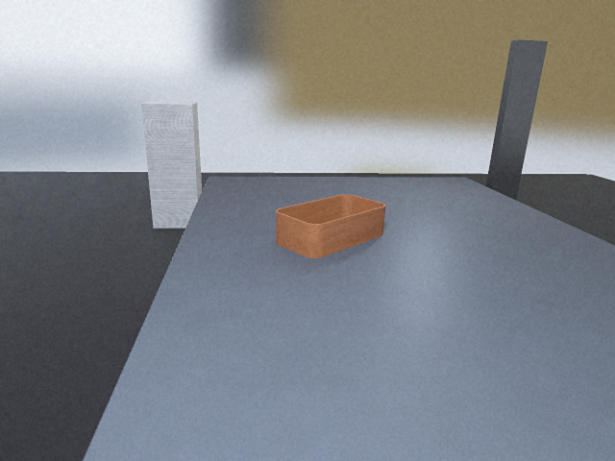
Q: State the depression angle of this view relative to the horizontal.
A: 19 deg
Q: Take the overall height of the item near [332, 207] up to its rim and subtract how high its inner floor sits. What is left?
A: 5.9 centimeters
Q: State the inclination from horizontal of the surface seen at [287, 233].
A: 90 deg
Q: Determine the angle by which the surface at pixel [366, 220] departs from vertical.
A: 0 deg
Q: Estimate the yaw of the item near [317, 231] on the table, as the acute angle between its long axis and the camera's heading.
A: 46 deg
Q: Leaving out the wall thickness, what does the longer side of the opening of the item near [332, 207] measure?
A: 20.6 centimeters
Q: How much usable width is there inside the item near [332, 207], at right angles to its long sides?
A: 11.0 centimeters
